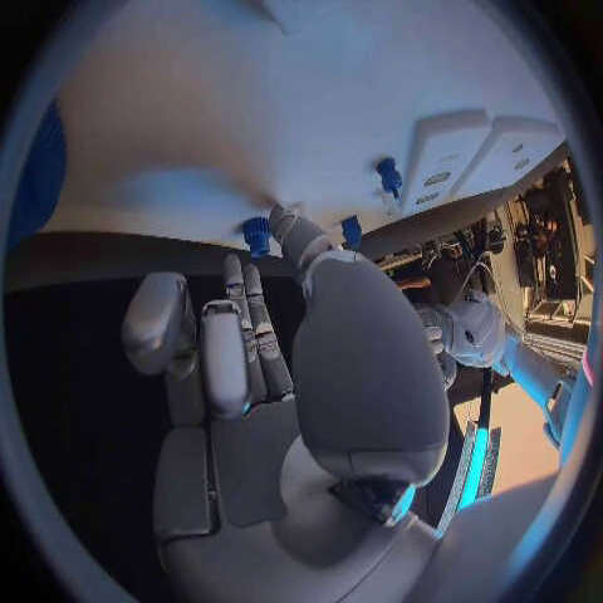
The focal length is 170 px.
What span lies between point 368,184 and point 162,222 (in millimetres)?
149

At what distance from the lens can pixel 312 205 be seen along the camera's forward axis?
0.424 ft

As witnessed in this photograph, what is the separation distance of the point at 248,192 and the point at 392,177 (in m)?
0.094

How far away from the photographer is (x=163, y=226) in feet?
0.285

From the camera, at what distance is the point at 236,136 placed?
0.055 meters

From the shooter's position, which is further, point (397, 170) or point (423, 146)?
point (397, 170)

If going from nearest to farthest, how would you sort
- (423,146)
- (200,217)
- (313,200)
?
(423,146) < (200,217) < (313,200)

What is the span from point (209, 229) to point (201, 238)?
0.47 inches

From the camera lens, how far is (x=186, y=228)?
0.327 feet

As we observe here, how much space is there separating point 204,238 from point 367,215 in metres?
0.168

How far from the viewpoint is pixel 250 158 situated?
6.9cm

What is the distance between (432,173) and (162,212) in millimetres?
188

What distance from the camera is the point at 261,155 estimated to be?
7.0 cm

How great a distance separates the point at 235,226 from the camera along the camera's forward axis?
0.124m

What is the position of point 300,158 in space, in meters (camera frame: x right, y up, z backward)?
(0.002, 0.061, -0.079)

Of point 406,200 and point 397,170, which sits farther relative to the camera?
point 406,200

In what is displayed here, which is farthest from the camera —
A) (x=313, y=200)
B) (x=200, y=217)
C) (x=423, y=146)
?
(x=313, y=200)

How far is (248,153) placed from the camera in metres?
0.066

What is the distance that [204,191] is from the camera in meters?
0.077

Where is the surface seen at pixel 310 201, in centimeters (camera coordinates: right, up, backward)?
(1.1, 6.2, -12.3)

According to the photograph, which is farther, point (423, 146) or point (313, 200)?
point (313, 200)

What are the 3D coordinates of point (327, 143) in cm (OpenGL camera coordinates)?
(1.6, 6.5, -7.2)
